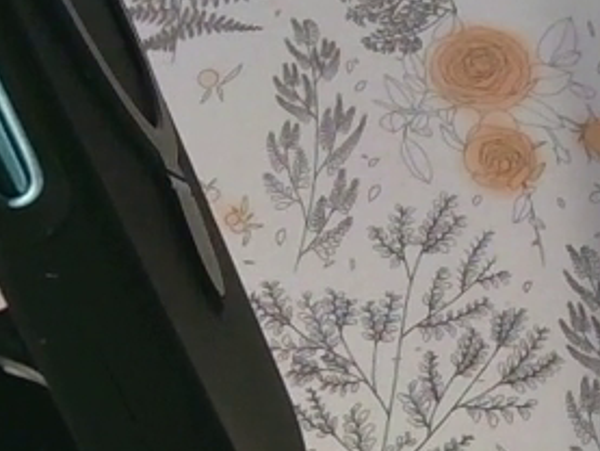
**Question:** Find how much deeper the surface at (510, 137) is than the surface at (11, 157) in this image. Round it. Don't use digits.
**Answer:** Twenty-six centimetres

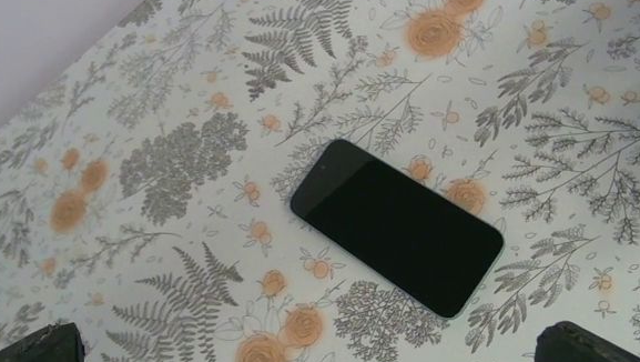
**Question:** Find how much deeper the surface at (373, 113) is than the surface at (558, 169) in this image. Round it. Don't use digits.
**Answer:** Five centimetres

